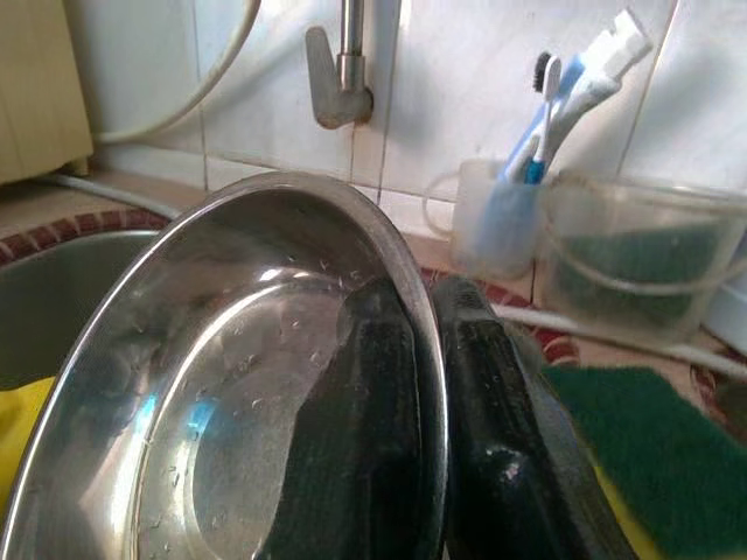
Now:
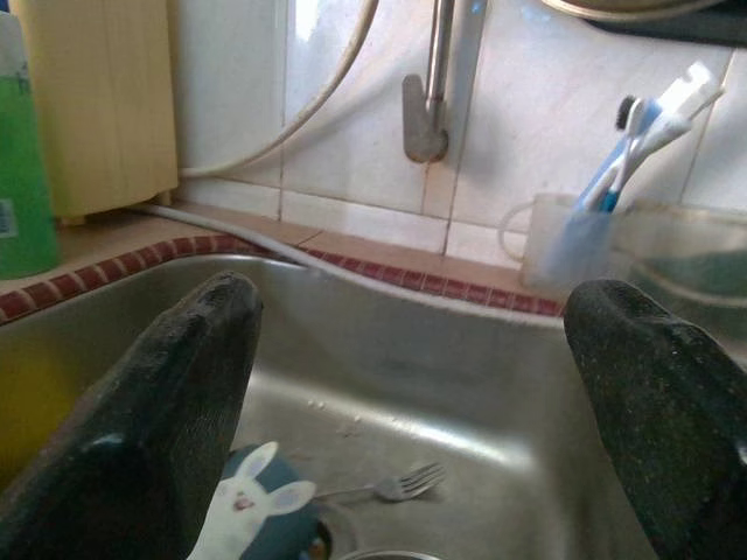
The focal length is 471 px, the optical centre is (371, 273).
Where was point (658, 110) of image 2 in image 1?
[581, 68]
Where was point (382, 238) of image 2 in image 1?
hidden
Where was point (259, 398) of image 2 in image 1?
hidden
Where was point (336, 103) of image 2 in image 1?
[252, 57]
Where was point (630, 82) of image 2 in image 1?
[567, 32]
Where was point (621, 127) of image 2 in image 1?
[539, 89]
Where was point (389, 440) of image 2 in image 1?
hidden
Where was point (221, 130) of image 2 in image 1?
[135, 89]
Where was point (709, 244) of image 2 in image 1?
[628, 223]
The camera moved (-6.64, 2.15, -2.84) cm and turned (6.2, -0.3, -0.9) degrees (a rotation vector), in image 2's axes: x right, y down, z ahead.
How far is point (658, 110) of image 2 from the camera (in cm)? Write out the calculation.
Match in image 1: (581, 68)
Lens distortion: small
With the camera's turn undone = (581, 68) rotated by (-6.2, 0.3, 0.9) degrees = (578, 129)
Shift in x = 578 - 658 = -80 px
Pixels from centre = 578 - 371 = 207 px
Depth = (focal length × move right - pixels from centre × move ahead) / shift = (471 × (-6.64) - 207 × (-2.84)) / (-80) = (-3127.44 - (-587.88)) / (-80) = -2539.56 / (-80) = 31.7 cm
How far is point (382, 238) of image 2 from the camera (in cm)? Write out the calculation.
Match in image 1: hidden, so can't triangulate
Estimated depth ≈ 49.3 cm
